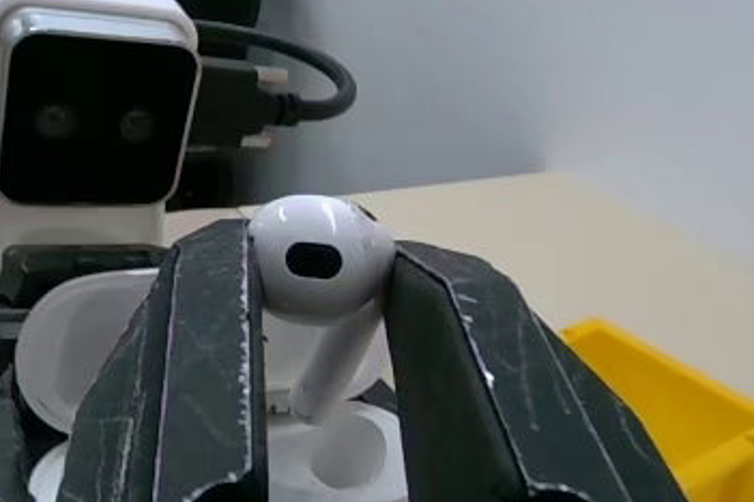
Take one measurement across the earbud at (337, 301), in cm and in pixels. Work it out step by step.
True size ≈ 1.3 cm
Endpoints: (276, 315), (383, 291)
Size in the image = sqrt((383 - 276)^2 + (315 - 291)^2) = 110 px
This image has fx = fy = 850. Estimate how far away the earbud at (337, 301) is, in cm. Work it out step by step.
Depth = focal length * true size / size in the image = 850 * 1.3 / 110 = 10.0 cm
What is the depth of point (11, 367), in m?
0.157
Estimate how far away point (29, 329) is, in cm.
14.3
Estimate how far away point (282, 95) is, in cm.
21.8
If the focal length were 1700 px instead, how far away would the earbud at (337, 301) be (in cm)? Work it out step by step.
Depth = focal length * true size / size in the image = 1700 * 1.3 / 110 = 20.1 cm
